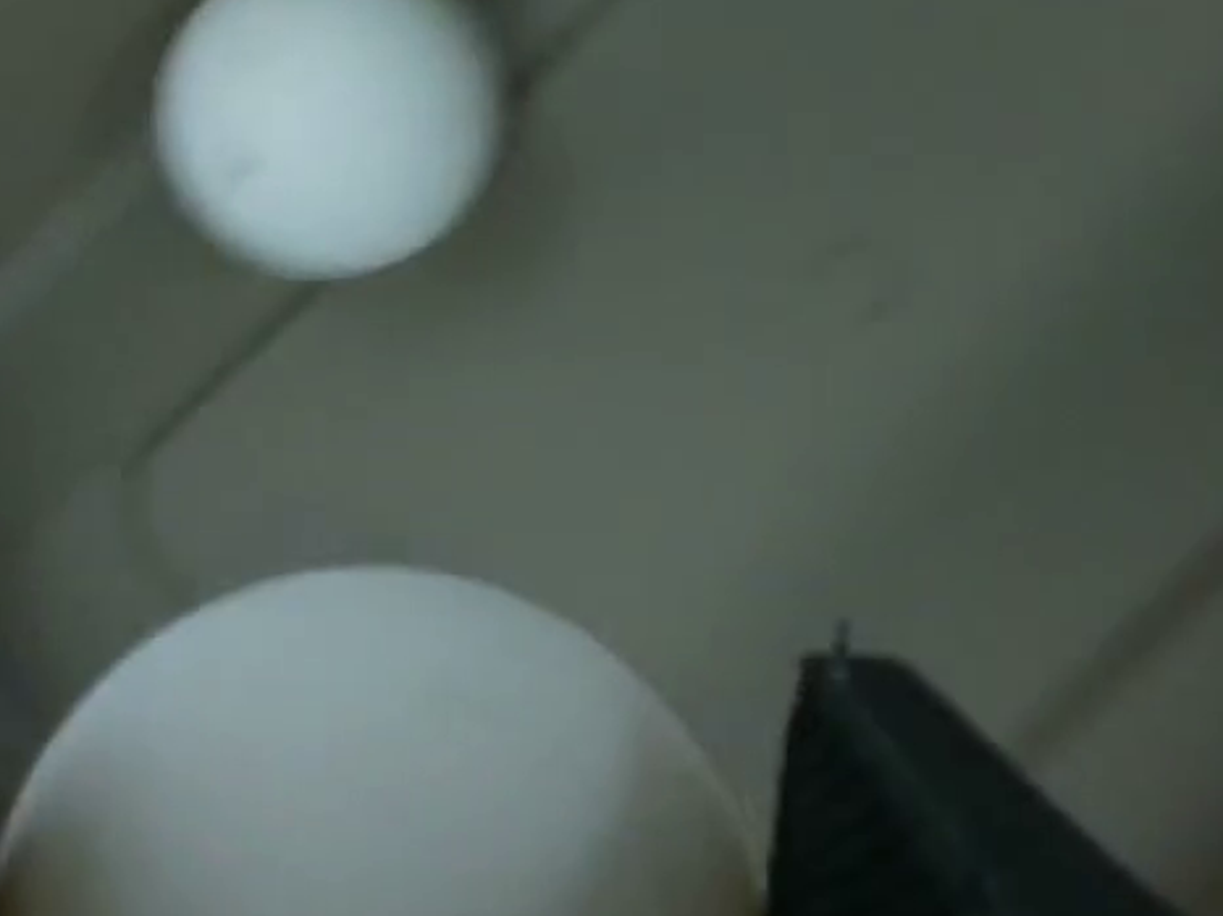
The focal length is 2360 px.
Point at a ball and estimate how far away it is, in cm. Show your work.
Pixel: (331, 69)
Edge pixels: (156, 111), (502, 111)
Size in the image = 502 - 156 = 346 px
Real size: about 4.2 cm
Distance from the camera = focal length * real size / size in the image = 2360 * 4.2 / 346 = 28.6 cm
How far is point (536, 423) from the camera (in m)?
0.286
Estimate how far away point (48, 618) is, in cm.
30.0
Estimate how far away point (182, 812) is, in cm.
11.3
